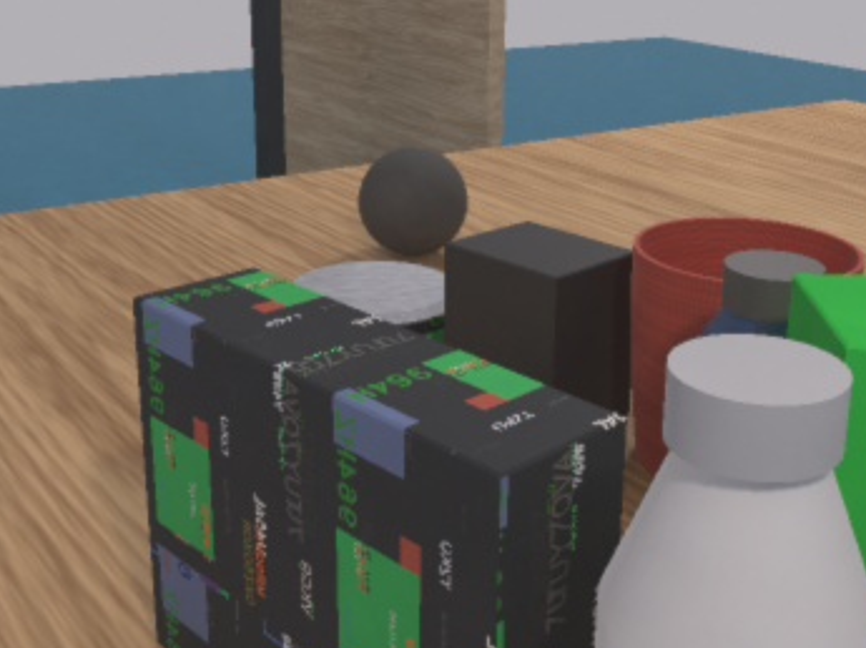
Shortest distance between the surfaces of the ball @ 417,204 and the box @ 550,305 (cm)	16
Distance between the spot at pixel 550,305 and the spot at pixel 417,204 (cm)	24
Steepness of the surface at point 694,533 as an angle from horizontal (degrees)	68
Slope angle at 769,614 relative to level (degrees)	68
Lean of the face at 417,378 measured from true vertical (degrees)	90
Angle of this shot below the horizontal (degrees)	21
